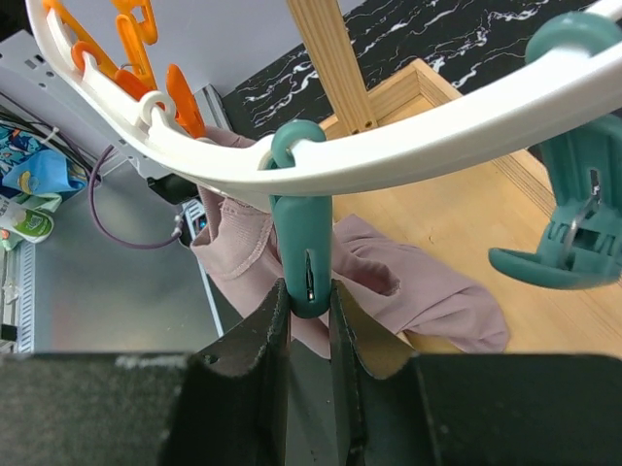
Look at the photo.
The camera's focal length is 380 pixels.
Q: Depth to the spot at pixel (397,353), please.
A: Approximately 7.6 centimetres.
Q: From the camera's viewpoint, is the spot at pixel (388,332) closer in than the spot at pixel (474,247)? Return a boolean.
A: True
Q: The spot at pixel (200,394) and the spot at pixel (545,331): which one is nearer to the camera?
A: The spot at pixel (200,394).
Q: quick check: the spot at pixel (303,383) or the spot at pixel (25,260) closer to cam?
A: The spot at pixel (303,383).
